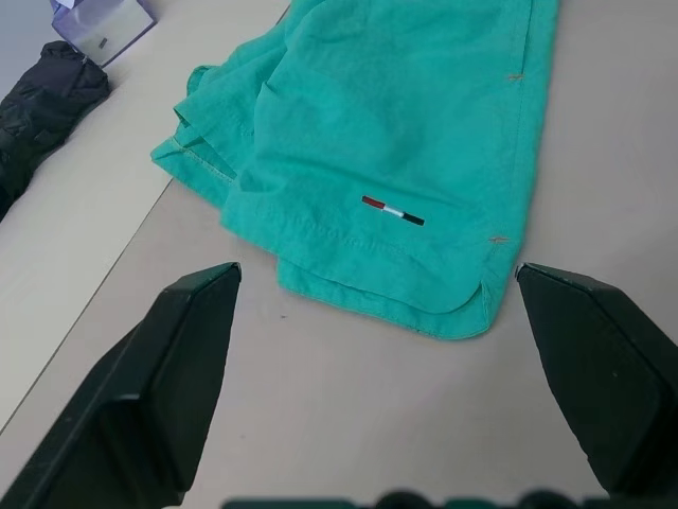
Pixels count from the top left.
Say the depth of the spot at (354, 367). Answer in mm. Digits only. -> 185
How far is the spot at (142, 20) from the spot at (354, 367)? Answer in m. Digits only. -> 0.490
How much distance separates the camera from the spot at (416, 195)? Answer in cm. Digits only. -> 21.7
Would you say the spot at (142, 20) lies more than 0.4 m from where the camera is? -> yes
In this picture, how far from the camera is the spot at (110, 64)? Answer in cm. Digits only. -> 48.5
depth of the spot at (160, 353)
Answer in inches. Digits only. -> 2.5
